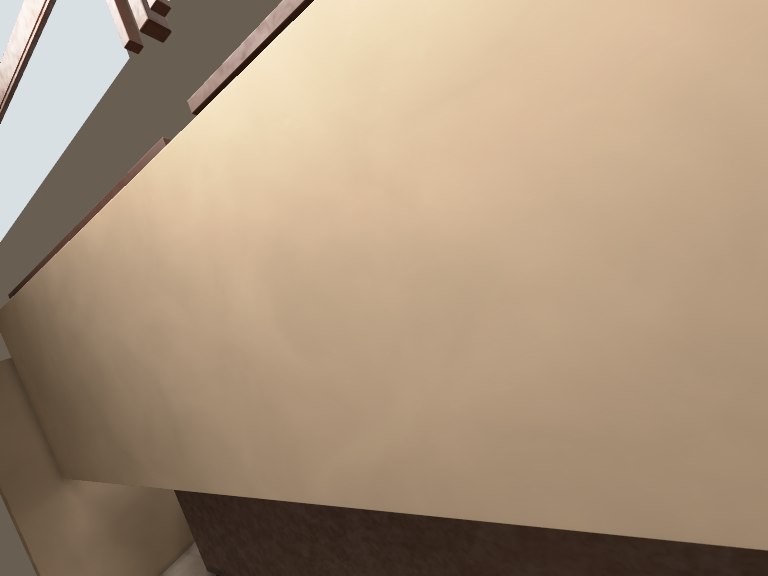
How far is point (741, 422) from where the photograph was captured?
1.236ft

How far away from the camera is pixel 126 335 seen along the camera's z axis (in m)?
1.022

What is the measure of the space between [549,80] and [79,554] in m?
2.884

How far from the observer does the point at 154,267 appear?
0.866 m

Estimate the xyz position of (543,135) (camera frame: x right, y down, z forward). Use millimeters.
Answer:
(217, -208, 404)

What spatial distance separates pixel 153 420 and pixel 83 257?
24.64 inches

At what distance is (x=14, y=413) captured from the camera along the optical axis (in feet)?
5.216

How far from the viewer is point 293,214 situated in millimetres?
611

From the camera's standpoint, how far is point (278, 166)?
60.3 centimetres

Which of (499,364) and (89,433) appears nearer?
(499,364)

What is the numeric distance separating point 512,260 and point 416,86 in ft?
1.009

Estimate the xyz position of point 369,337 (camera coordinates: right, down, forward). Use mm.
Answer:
(-29, 99, 593)

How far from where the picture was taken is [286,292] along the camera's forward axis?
26.14 inches

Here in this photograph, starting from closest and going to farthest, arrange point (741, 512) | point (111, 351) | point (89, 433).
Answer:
point (741, 512), point (111, 351), point (89, 433)

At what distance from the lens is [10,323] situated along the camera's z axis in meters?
1.525

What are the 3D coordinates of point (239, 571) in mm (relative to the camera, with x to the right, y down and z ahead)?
(-793, 1556, 1627)

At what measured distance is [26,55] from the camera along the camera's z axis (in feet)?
3.377

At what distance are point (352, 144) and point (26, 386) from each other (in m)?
2.342

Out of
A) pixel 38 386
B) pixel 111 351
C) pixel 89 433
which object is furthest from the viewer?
pixel 38 386

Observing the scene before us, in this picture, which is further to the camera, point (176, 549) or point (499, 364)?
point (176, 549)

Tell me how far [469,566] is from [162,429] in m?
1.139

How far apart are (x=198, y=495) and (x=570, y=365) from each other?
2061 millimetres
